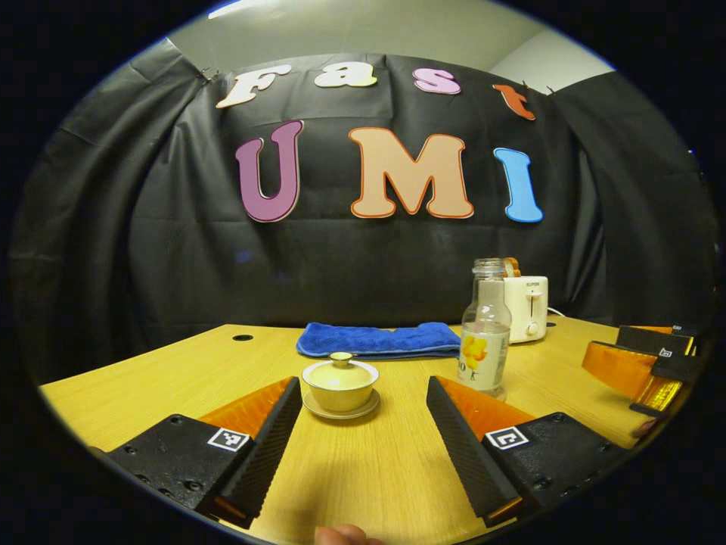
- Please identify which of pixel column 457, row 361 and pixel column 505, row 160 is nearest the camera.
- pixel column 457, row 361
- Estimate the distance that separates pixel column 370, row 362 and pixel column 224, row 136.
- 0.912 metres
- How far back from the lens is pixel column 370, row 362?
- 0.399 metres
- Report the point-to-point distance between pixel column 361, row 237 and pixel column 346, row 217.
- 0.073 metres
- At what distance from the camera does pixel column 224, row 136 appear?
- 0.621 metres
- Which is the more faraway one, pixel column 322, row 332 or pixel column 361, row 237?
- pixel column 361, row 237
